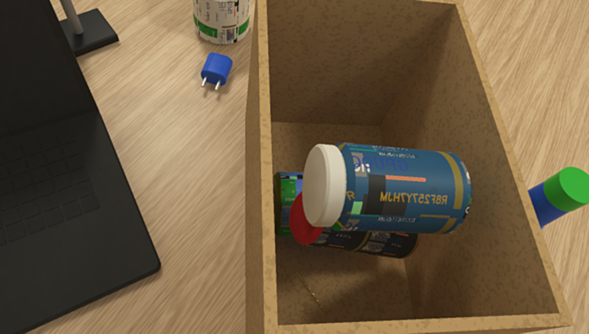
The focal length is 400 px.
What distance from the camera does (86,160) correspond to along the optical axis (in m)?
0.479

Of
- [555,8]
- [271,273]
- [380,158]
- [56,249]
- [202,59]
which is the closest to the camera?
[271,273]

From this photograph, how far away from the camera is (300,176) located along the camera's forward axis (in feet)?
1.469

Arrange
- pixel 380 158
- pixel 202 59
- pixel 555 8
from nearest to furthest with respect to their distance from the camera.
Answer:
pixel 380 158
pixel 202 59
pixel 555 8

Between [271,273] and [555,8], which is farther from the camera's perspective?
[555,8]

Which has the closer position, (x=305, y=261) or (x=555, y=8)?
(x=305, y=261)

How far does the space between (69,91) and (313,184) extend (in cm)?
33.9

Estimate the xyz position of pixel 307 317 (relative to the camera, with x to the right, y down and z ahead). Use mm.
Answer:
(14, 166, 445)

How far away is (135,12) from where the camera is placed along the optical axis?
0.613 metres

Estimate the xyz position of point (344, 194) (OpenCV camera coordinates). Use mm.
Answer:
(35, 19, 285)

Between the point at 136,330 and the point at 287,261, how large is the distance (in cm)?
17.3

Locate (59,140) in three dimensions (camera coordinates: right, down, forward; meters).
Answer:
(-0.283, -0.032, 0.486)

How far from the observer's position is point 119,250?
438mm

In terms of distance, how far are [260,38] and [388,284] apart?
316 mm

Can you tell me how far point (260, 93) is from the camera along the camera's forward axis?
0.306m

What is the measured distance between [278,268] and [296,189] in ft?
0.328

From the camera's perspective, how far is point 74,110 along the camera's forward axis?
1.627ft

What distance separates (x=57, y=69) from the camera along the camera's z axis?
0.449 m

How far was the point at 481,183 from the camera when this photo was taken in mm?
346

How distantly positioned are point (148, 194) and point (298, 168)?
18.8 centimetres

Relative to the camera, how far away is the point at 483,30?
2.363ft

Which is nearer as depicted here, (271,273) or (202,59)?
(271,273)

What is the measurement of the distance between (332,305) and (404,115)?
24.4cm
